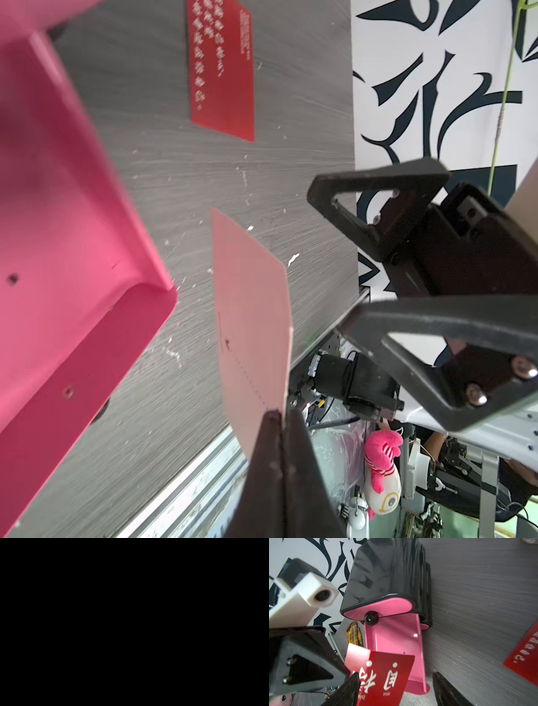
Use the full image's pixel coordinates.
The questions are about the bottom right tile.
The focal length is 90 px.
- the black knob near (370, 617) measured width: 3 cm
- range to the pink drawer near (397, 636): 26 cm
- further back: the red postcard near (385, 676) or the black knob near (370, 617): The black knob
